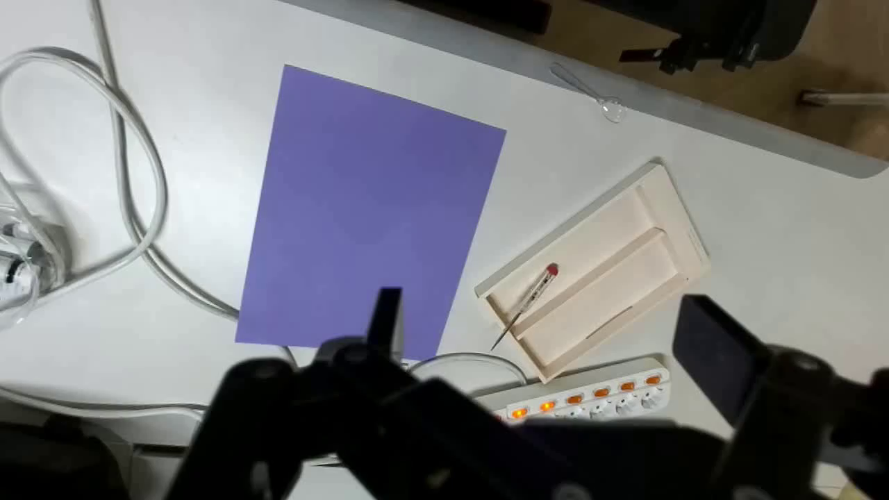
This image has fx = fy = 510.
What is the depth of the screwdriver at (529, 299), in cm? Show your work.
Physical span ~ 15.1 cm
Edges: (491, 350), (556, 264)
Span in the image = sqrt((556 - 491)**2 + (350 - 264)**2) = 108 px
Depth = focal length * physical span / span in the image = 510 * 15.1 / 108 = 71.3 cm
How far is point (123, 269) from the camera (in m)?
0.57
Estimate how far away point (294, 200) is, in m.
0.59
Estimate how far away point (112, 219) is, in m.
0.55
